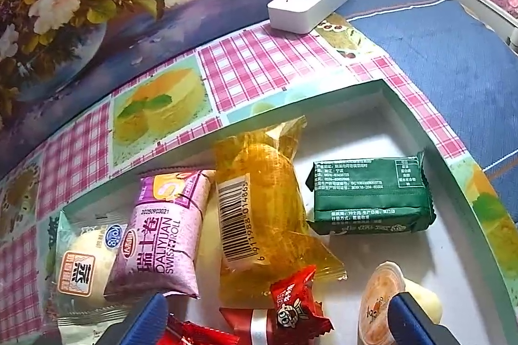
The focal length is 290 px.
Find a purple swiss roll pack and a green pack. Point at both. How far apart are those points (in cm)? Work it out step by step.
Purple swiss roll pack: at (166, 237), depth ≈ 16.0 cm
Green pack: at (373, 194), depth ≈ 16.2 cm
Offset in the image plane ≈ 12.3 cm
Depth offset = 16.2 - 16.0 = 0.2 cm
Distance = √(offset in the image plane² + depth offset²) = √(12.3² + 0.2²) = 12.3 cm
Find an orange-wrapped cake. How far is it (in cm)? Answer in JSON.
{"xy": [265, 213], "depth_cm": 15.0}
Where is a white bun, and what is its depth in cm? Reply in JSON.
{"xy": [86, 265], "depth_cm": 16.5}
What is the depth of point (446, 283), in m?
0.156
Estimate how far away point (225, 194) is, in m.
0.163
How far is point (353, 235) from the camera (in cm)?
18.0
